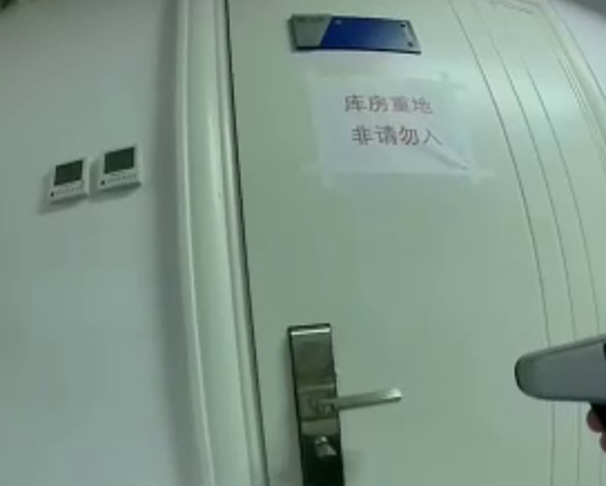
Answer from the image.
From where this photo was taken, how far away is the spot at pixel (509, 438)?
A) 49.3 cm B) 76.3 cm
A
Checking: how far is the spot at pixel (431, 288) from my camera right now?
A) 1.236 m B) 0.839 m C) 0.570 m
C
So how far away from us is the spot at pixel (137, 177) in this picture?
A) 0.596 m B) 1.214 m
A
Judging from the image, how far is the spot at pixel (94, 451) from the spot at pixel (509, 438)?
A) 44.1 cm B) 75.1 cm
B
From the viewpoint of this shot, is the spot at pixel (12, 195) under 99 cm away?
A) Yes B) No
A
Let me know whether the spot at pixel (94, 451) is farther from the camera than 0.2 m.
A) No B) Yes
B
